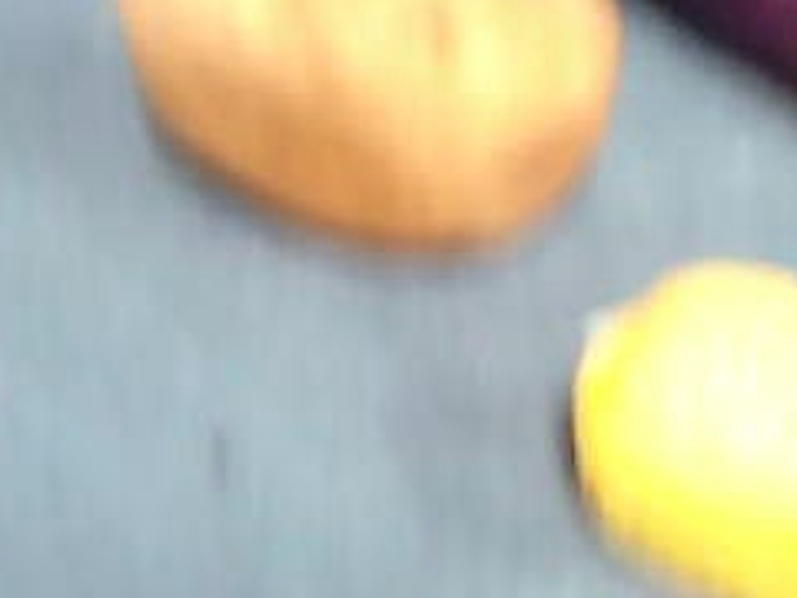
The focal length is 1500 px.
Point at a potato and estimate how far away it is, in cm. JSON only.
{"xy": [370, 51], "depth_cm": 25.4}
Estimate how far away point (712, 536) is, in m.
0.224
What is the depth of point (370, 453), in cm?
25.7
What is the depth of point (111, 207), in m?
0.295
